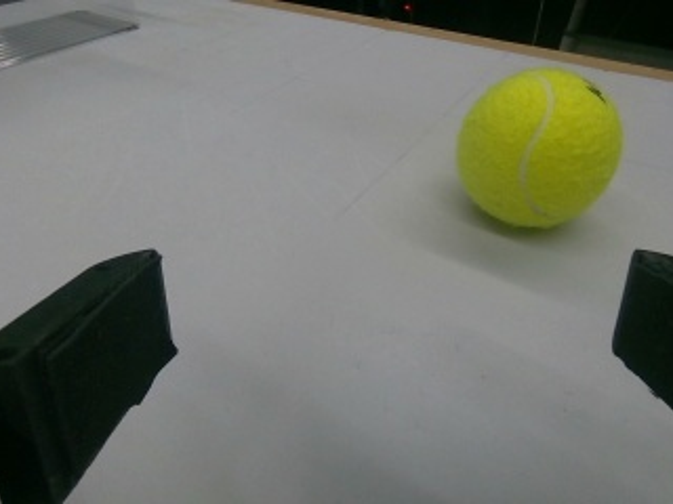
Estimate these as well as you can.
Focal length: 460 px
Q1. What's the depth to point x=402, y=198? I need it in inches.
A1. It's 8.9 in away.

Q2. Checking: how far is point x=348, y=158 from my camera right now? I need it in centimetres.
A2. Roughly 25.5 cm from the viewpoint.

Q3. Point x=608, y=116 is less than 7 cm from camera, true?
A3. Nope.

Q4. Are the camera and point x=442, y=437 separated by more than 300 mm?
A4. Nope.

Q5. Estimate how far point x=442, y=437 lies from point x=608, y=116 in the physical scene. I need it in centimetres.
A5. Around 13.2 cm.

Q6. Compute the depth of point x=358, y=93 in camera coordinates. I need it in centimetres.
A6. I'd say 32.3 cm.

